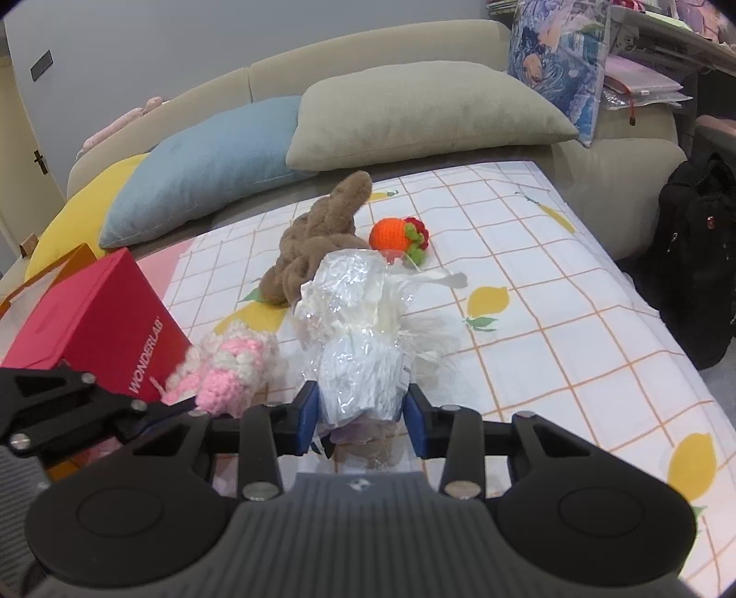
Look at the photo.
Which of the two, the white plastic-wrapped plush at [356, 331] or the spot at pixel [550, 321], is further from the camera?
Answer:
the spot at pixel [550, 321]
How far is the spot at pixel [342, 93] from where the picture was taken? Give it in millimetres.
Answer:
502 mm
Figure out whether the spot at pixel [70, 341] or the spot at pixel [246, 69] is nearer the camera.
Answer:
the spot at pixel [70, 341]
Need to know the nearer one: the spot at pixel [244, 130] or the spot at pixel [442, 31].
Answer:
the spot at pixel [244, 130]
In this image, is the spot at pixel [535, 358] over 100 mm away from the camera? Write 1 for yes and 0 for no.
Answer:
1
Roughly how far is the spot at pixel [244, 130] from the white plastic-wrapped plush at [356, 331] in the actual scene? Give it in millimetres.
Answer:
549 mm
